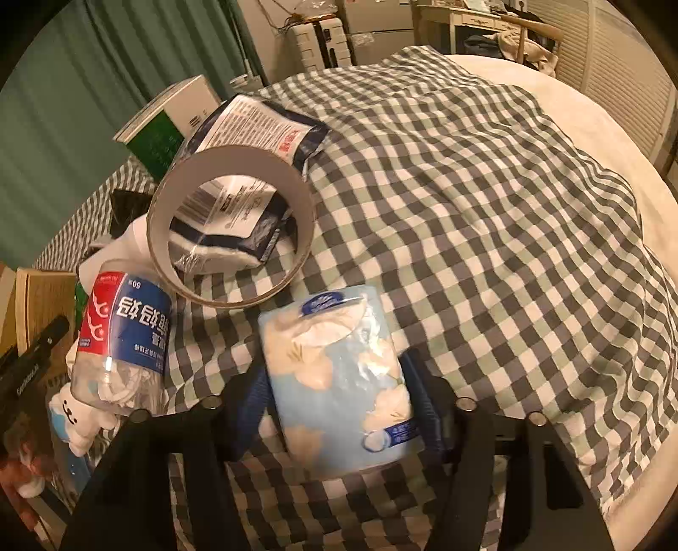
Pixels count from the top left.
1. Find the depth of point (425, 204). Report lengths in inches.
5.7
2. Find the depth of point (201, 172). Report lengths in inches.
4.4
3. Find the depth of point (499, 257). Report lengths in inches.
4.9
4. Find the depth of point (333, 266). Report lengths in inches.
5.2
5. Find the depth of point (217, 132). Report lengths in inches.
5.2
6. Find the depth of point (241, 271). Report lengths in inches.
5.6
